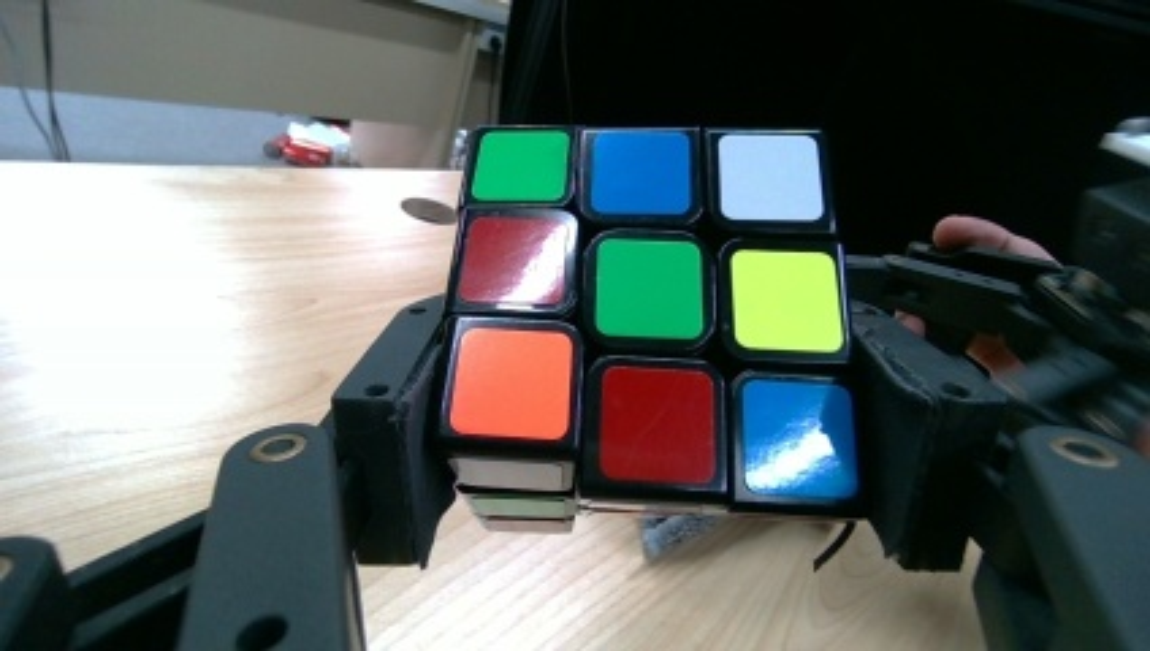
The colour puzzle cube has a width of 60mm.
